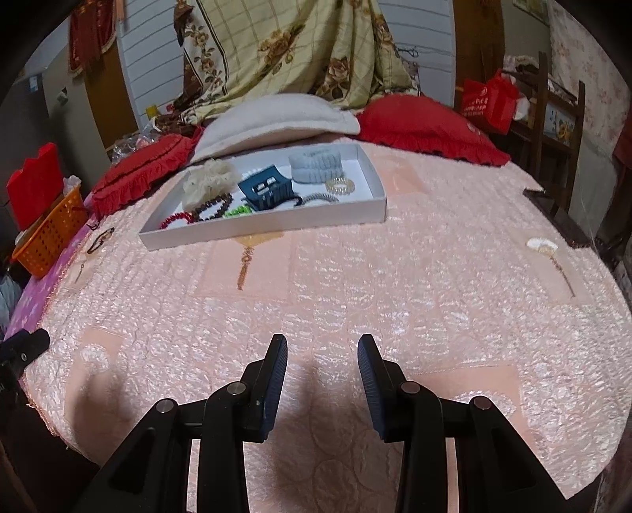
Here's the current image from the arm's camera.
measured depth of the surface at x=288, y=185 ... 309 mm.
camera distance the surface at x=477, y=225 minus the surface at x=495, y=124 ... -412 mm.
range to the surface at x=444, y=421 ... 62 mm.
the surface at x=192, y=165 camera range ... 471 mm.
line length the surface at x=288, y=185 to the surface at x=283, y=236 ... 85 mm.
